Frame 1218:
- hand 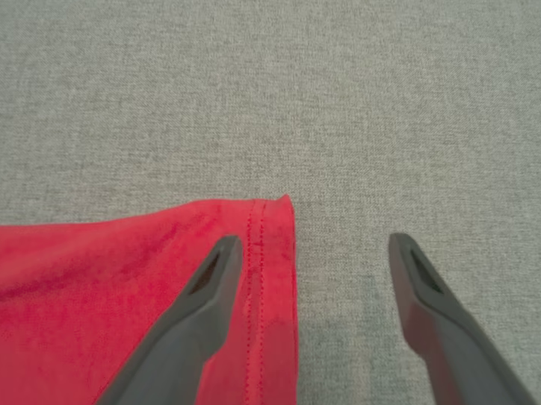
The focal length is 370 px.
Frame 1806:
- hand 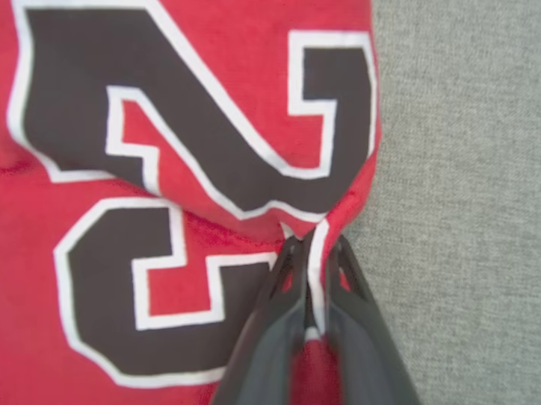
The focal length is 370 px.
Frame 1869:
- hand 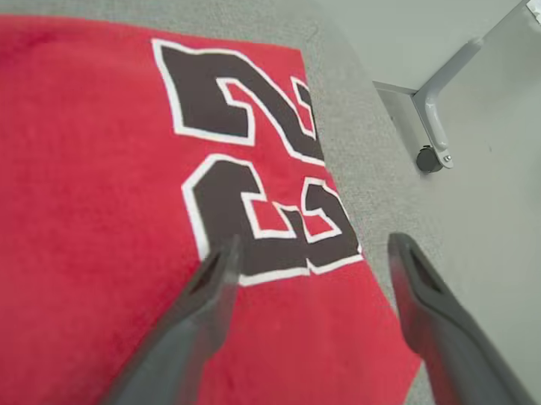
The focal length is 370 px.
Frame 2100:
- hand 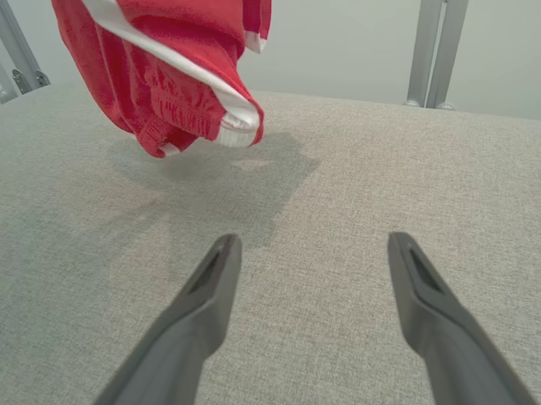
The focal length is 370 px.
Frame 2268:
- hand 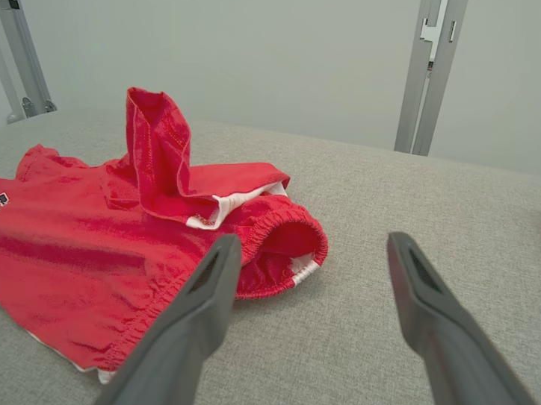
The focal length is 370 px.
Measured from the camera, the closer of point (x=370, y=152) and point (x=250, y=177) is point (x=250, y=177).
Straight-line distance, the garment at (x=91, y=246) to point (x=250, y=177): 126 mm.
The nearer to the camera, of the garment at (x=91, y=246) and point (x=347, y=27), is the garment at (x=91, y=246).
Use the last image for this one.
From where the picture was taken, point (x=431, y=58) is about 682 mm away.
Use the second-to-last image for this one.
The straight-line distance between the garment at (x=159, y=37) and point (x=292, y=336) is 184 mm.
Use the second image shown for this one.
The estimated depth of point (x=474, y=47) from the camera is 130 mm.
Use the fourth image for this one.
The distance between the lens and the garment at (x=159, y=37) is 196 mm.
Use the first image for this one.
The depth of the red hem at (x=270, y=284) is 149 mm.
